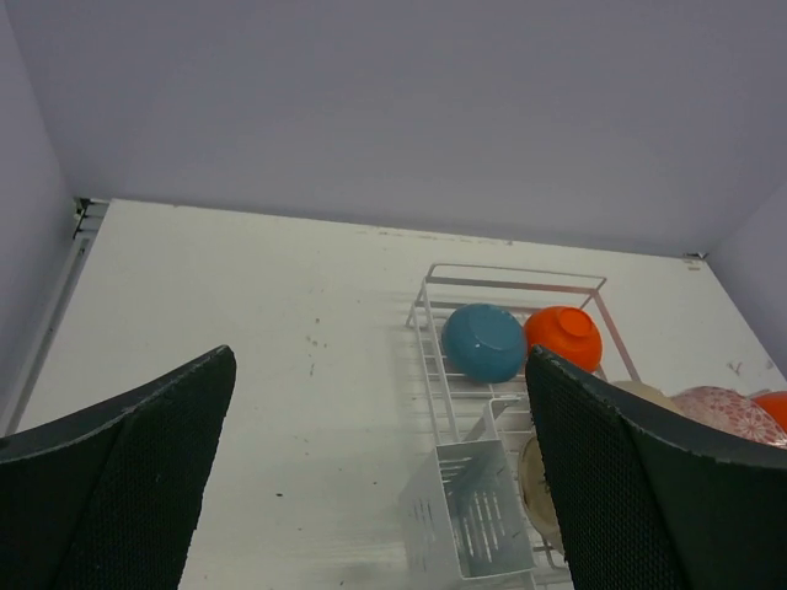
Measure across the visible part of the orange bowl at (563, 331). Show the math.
Physical size ≈ 10.1 cm
Edge pixels: (527, 321), (601, 346)
Apparent size = sqrt((601 - 527)^2 + (346 - 321)^2) = 78 px
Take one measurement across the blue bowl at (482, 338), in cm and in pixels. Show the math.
Physical size ≈ 10.1 cm
Edge pixels: (483, 304), (483, 381)
Apparent size = 381 - 304 = 77 px
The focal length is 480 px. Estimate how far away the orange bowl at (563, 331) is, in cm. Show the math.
Depth = focal length * physical size / apparent size = 480 * 10.1 / 78 = 62.2 cm
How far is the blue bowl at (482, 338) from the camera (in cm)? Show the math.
Depth = focal length * physical size / apparent size = 480 * 10.1 / 77 = 63.0 cm
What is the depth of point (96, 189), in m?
0.701
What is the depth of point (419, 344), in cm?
67.5
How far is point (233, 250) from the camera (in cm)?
70.4
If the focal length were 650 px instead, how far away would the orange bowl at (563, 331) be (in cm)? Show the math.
Depth = focal length * physical size / apparent size = 650 * 10.1 / 78 = 84.2 cm
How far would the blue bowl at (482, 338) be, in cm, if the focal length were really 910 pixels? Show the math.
Depth = focal length * physical size / apparent size = 910 * 10.1 / 77 = 119.4 cm
